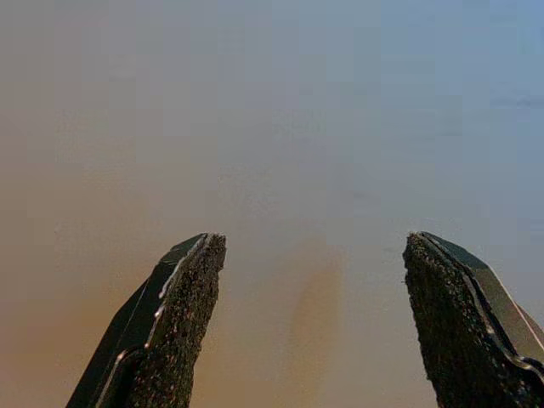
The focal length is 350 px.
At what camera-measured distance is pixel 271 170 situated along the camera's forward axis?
0.481ft

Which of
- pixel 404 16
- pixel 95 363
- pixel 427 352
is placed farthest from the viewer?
pixel 404 16

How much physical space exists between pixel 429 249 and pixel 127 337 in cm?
7.8

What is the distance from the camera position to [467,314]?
7.4 centimetres

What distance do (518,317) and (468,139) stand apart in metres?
0.094

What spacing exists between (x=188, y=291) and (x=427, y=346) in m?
0.064

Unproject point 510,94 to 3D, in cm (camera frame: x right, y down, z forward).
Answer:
(9.4, -4.3, 13.6)

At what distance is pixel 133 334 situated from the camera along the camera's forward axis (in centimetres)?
6.9

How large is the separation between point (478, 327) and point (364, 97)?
0.311 ft

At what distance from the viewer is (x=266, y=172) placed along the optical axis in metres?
0.147

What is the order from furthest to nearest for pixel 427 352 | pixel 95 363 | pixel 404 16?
pixel 404 16 > pixel 427 352 > pixel 95 363

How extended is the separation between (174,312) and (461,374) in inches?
2.51

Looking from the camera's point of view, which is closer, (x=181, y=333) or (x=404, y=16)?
(x=181, y=333)

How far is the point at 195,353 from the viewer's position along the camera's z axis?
91mm

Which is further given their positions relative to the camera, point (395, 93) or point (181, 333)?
point (395, 93)

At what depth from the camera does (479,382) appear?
0.068m

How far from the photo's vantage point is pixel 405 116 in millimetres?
139

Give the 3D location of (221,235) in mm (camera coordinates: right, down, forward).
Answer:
(-23, 13, 146)

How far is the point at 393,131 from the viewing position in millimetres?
141

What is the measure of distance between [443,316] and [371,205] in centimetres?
6.9

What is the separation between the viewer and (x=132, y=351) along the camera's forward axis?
66 mm

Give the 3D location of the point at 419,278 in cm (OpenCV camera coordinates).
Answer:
(4.1, 2.2, 9.9)
